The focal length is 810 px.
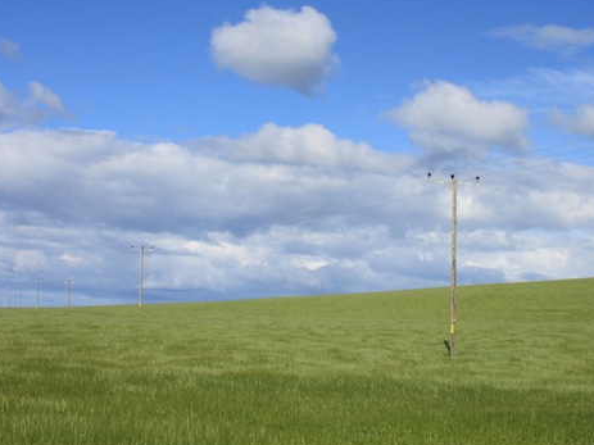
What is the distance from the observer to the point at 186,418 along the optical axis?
1456 cm

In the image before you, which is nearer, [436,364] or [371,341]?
[436,364]

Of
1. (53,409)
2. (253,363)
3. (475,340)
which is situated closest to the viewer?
(53,409)

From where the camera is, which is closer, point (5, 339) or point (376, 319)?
point (5, 339)

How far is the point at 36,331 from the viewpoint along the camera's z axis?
4519cm

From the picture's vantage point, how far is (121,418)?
14108 millimetres

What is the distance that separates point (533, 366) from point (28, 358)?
1875 cm

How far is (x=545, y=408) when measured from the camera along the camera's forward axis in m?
18.8

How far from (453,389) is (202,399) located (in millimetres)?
8328

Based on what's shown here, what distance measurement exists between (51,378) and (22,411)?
7.82 metres

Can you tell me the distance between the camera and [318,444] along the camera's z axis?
12.1m

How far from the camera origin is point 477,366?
103 ft

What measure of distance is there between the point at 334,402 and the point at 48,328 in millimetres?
33157

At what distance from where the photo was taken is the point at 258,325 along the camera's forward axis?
200ft

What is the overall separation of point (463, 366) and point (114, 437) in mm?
21554

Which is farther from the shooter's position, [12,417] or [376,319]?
[376,319]

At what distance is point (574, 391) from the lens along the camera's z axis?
23215mm

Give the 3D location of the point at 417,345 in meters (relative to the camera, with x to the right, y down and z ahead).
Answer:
(6.32, 6.44, 42.14)

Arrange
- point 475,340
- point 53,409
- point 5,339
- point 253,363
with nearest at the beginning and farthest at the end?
point 53,409 → point 253,363 → point 5,339 → point 475,340

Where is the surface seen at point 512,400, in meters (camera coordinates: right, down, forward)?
(5.60, 4.63, 20.77)

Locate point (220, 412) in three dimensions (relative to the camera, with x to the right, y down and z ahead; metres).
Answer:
(-1.52, 3.79, 16.30)

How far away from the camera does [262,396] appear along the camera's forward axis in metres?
19.4

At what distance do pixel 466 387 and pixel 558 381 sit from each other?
4.12 meters
